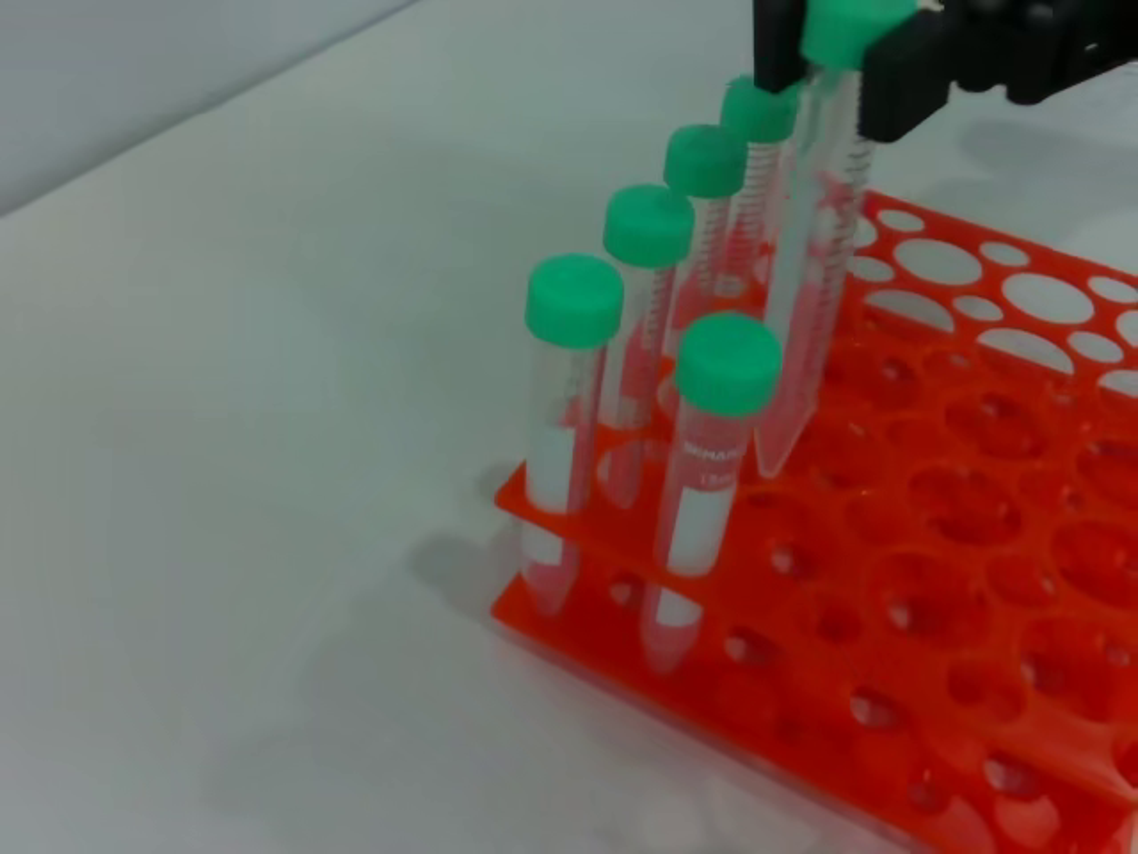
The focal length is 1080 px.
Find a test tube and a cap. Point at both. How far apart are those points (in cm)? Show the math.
Test tube: at (575, 298), depth ≈ 22.3 cm
Cap: at (729, 365), depth ≈ 21.0 cm
Gap across the image ≈ 3.3 cm
Depth gap = 22.3 - 21.0 = 1.3 cm
Total distance = √(gap across the image² + depth gap²) = √(3.3² + 1.3²) = 3.5 cm
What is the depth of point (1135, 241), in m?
0.475
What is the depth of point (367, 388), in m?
0.368
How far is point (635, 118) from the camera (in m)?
0.520
